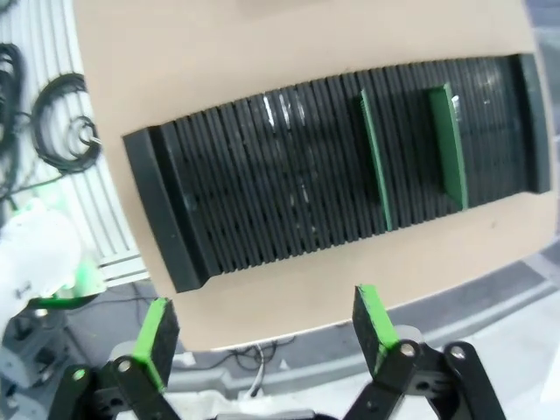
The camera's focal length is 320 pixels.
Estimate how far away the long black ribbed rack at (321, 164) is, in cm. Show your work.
True span ≈ 17.4 cm
Edge pixels: (323, 78), (367, 237)
Apparent span = sqrt((367 - 323)^2 + (237 - 78)^2) = 165 px
Distance from the camera = focal length * true span / apparent span = 320 * 17.4 / 165 = 33.7 cm
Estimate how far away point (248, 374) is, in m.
1.535
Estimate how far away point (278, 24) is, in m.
0.293
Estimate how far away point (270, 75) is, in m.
0.309
